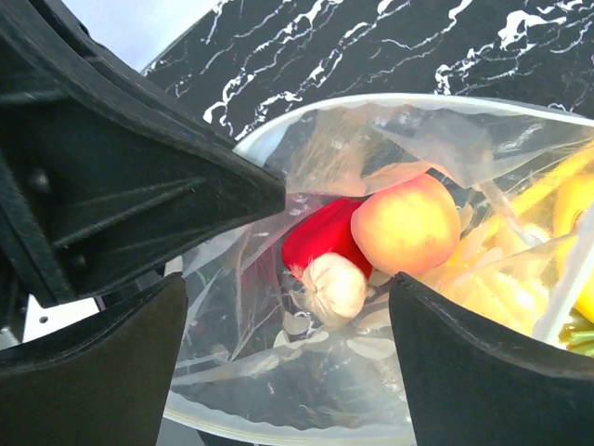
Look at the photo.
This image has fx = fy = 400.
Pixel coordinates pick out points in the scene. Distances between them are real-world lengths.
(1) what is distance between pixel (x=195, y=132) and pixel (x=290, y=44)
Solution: 37.6 centimeters or so.
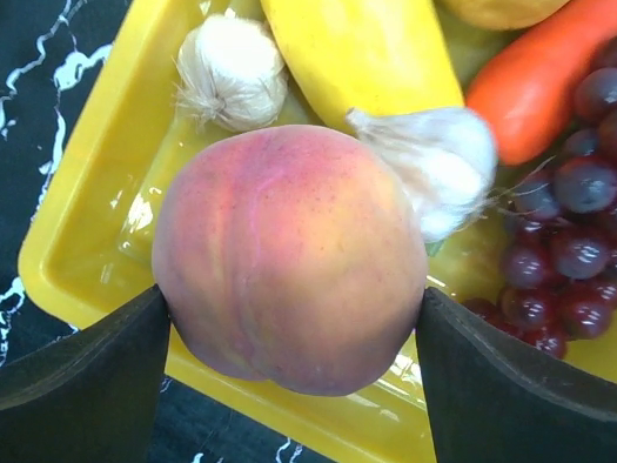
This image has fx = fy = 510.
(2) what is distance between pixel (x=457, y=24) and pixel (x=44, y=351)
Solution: 21.1 centimeters or so.
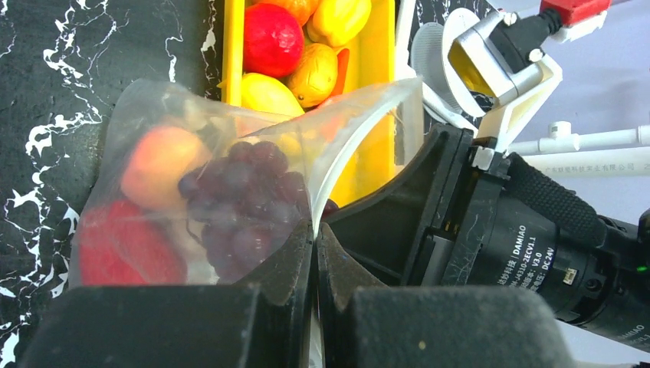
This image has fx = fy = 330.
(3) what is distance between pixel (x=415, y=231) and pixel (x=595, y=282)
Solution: 7.9 centimeters or so.
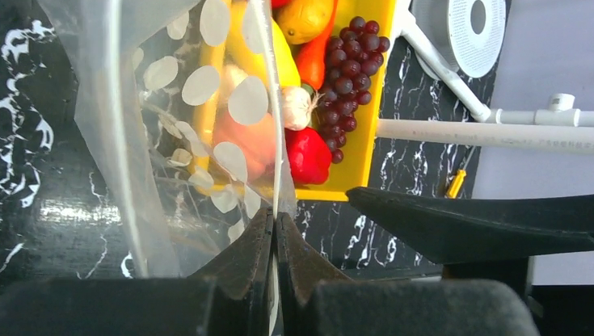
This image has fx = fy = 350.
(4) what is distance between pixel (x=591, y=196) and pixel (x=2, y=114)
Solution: 38.8 centimeters or so.
